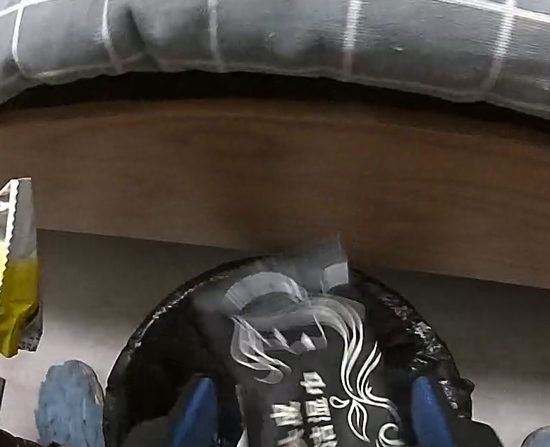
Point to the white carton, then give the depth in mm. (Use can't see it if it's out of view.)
can't see it

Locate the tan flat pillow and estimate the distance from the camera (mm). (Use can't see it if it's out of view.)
can't see it

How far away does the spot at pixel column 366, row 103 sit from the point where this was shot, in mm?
195 millimeters

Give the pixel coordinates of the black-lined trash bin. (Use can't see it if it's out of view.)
column 139, row 376

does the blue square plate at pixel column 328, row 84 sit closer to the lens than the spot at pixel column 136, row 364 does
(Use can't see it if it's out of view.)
can't see it

